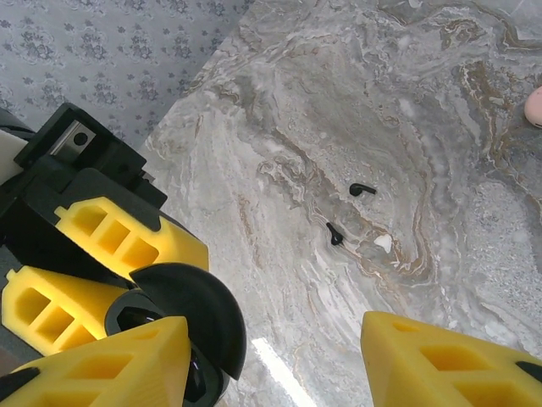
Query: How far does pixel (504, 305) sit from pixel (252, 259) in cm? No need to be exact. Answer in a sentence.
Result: Taking depth into account, pixel (252, 259) and pixel (504, 305) are 29 centimeters apart.
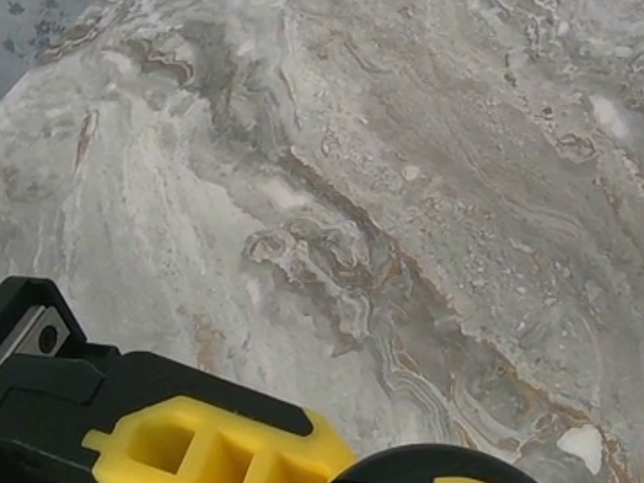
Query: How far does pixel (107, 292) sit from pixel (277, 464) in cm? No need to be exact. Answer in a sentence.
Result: Taking depth into account, pixel (277, 464) and pixel (107, 292) are 36 centimeters apart.
